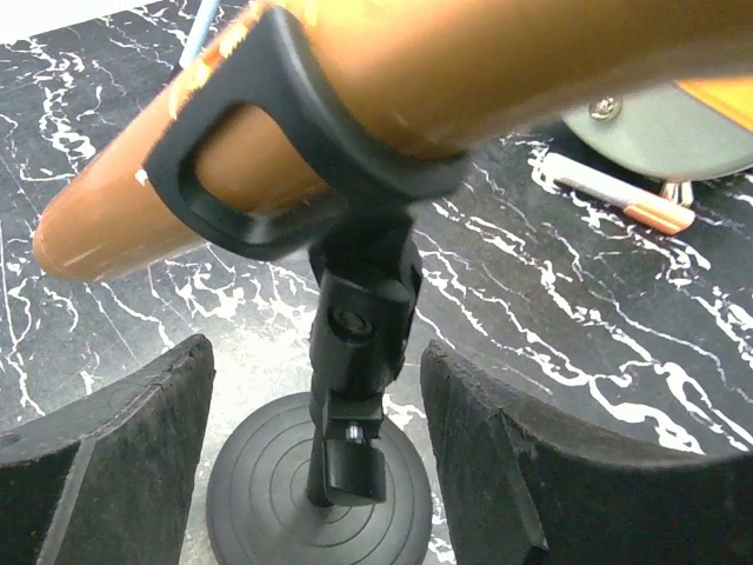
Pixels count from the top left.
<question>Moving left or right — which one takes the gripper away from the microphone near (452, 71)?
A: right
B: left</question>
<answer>B</answer>
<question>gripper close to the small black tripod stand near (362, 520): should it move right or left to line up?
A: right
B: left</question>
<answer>A</answer>
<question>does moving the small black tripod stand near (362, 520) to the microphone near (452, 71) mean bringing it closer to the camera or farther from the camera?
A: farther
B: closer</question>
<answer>B</answer>
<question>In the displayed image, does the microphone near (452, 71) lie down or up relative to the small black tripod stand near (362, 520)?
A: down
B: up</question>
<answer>B</answer>
